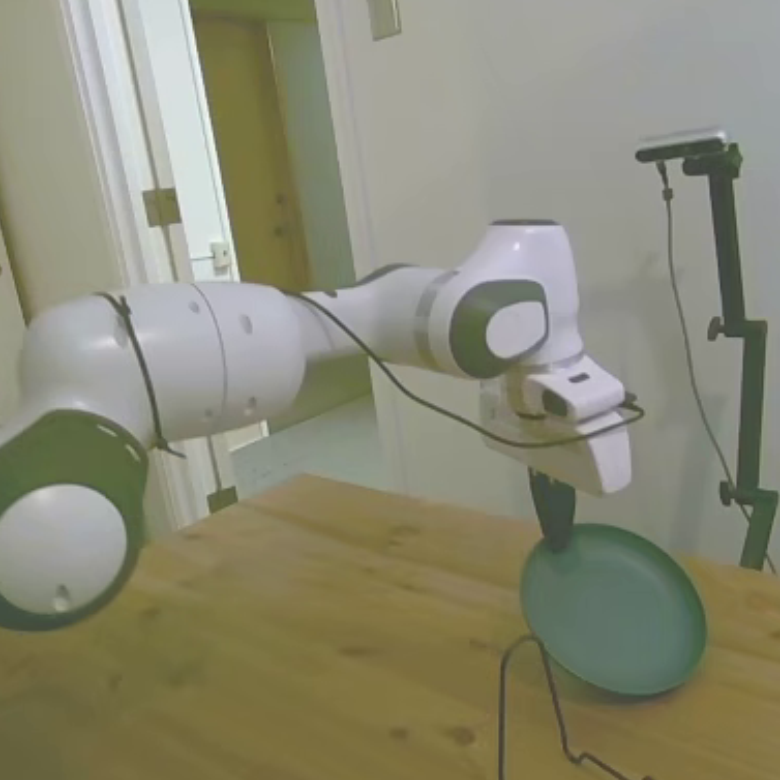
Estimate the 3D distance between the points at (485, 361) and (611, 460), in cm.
15.6
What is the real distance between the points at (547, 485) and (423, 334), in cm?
23.4
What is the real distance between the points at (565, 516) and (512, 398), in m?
0.151
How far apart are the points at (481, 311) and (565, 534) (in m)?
0.303
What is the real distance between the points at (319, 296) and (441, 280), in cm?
10.6
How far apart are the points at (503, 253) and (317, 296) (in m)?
0.165
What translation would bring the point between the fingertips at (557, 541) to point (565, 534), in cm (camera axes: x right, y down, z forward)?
0.7, -0.8, -1.0
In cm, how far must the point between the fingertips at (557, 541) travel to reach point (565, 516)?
3.8
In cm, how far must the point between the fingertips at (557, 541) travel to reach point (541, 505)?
4.5
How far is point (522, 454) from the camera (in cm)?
83.3
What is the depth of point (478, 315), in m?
0.663
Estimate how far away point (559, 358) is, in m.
0.748
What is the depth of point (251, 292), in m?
0.545
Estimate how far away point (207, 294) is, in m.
0.525
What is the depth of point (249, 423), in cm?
55.5
